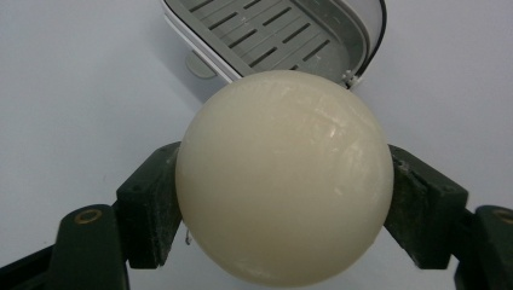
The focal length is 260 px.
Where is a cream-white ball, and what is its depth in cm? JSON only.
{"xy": [286, 172], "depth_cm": 7.2}
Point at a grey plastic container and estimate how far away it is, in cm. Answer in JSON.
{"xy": [312, 36], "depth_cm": 18.3}
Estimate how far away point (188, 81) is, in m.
0.187
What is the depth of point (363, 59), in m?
0.179
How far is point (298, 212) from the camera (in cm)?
7.1
